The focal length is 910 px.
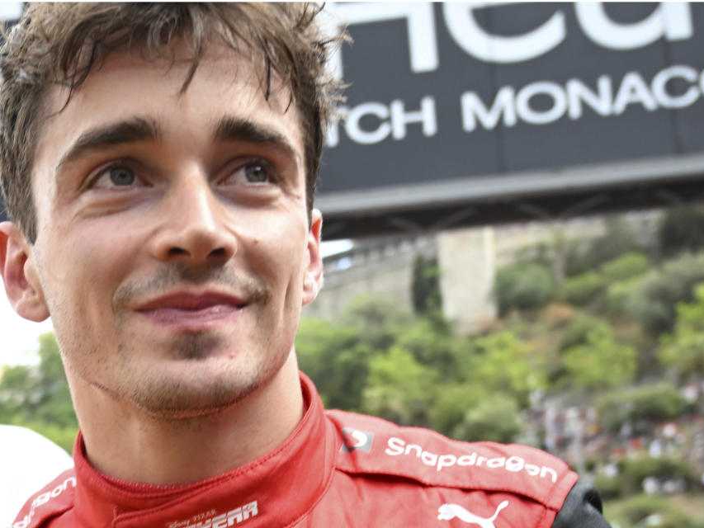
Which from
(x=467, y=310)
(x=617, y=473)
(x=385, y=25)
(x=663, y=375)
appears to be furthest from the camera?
(x=467, y=310)

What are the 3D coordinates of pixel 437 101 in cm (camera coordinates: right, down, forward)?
(46, -87, 486)

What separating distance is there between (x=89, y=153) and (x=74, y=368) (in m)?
0.33

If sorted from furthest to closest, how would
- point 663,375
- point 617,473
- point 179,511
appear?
point 663,375, point 617,473, point 179,511

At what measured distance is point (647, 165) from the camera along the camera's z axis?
4978 millimetres

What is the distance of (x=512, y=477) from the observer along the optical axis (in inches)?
56.7

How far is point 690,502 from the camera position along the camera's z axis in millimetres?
19111

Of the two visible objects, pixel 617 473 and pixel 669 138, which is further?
pixel 617 473

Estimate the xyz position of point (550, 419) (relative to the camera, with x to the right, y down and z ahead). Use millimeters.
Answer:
(5045, 3946, 22979)

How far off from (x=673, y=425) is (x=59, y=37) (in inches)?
891

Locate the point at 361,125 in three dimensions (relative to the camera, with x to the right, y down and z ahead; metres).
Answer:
(0.05, -0.75, 4.89)

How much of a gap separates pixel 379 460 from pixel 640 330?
2611cm

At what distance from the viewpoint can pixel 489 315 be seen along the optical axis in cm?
2976

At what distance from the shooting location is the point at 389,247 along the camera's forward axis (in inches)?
1306

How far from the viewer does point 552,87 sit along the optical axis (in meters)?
4.83

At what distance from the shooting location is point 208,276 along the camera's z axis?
1246mm

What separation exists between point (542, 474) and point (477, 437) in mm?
18363

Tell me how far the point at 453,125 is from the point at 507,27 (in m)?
0.61

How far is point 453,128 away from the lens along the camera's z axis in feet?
16.0

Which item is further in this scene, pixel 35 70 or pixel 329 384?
pixel 329 384

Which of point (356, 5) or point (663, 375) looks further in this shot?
point (663, 375)

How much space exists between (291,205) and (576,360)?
2313cm

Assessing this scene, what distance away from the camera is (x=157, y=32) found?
133 cm
